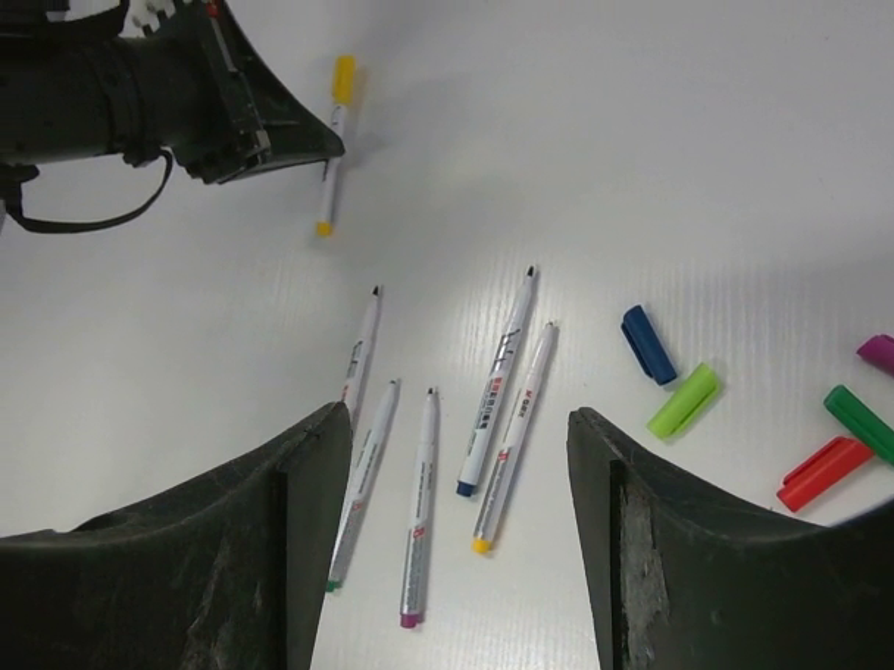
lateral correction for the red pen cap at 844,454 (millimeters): right: 159
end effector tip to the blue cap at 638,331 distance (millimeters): 168
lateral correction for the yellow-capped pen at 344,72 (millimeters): left: 101
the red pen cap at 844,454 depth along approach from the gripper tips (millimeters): 39
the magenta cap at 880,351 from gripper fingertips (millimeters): 202
